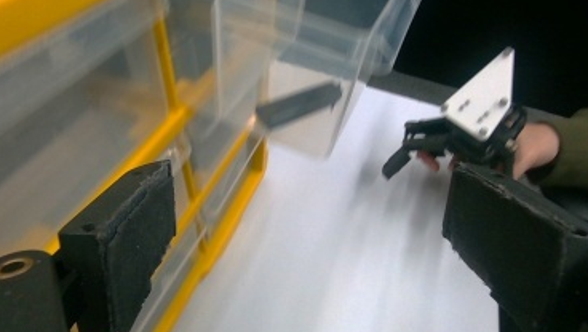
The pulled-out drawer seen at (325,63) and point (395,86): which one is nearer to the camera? The pulled-out drawer seen at (325,63).
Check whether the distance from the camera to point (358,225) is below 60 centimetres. Yes.
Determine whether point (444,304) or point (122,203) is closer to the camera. Point (122,203).
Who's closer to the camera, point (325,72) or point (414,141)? Point (325,72).
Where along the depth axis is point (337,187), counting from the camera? ~45.8 centimetres.
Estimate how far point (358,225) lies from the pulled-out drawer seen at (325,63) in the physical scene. ~30.8 centimetres.
